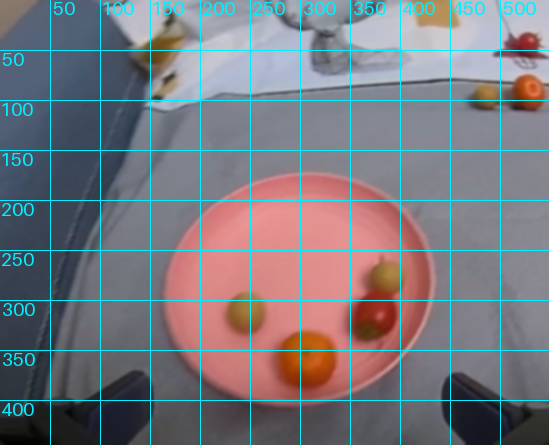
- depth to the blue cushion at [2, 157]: 32.1 cm.
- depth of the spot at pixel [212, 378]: 28.2 cm.
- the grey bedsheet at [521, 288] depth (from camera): 30.2 cm.
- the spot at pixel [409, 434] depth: 25.5 cm.
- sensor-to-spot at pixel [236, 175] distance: 43.2 cm.
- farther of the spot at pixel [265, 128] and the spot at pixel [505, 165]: The spot at pixel [265, 128].
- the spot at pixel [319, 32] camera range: 54.5 cm.
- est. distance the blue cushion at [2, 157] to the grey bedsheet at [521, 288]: 43.4 cm.
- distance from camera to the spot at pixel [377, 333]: 29.1 cm.
